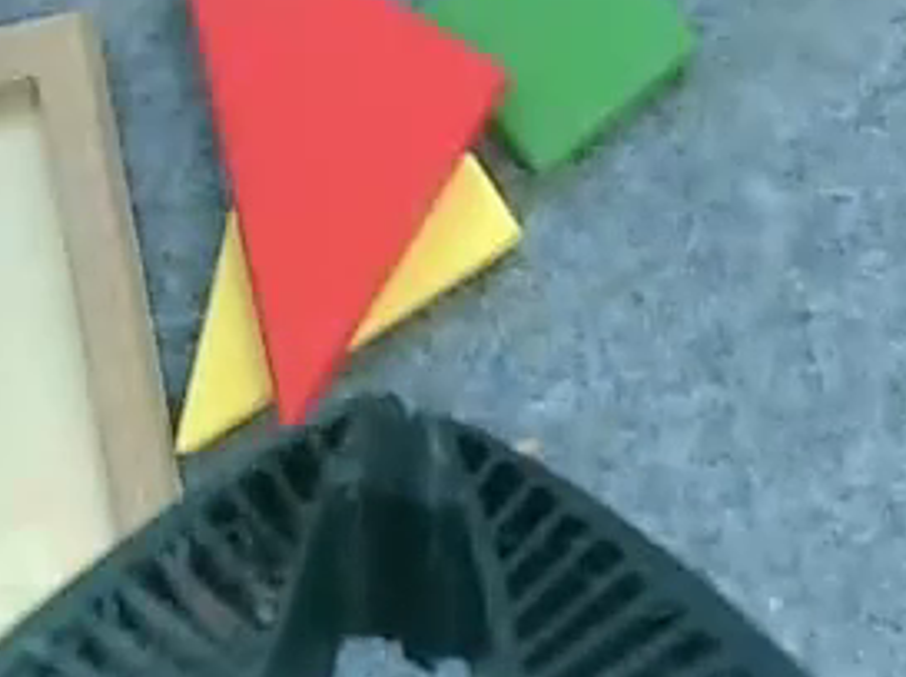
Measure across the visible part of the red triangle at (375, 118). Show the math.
Real size ≈ 4.6 cm
Edges: (225, 152), (500, 91)
Size in the image = √((500 - 225)² + (152 - 91)²) = 282 px
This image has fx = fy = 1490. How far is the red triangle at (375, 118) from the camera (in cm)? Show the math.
Depth = focal length · real size / size in the image = 1490 · 4.6 / 282 = 24.3 cm
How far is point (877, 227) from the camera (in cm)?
24.9
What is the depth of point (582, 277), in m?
0.252
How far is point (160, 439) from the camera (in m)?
0.249
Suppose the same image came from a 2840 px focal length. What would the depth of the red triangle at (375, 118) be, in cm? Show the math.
Depth = focal length · real size / size in the image = 2840 · 4.6 / 282 = 46.3 cm
